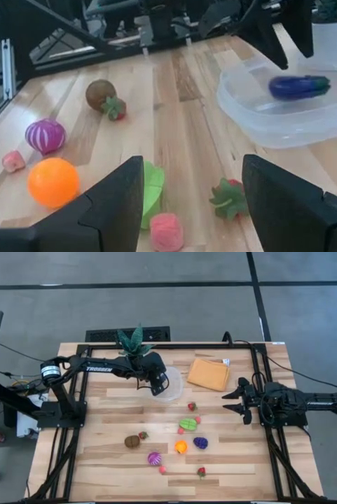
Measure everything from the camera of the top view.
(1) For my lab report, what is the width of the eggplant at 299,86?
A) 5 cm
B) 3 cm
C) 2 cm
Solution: B
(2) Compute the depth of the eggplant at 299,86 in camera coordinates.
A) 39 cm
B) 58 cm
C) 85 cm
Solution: A
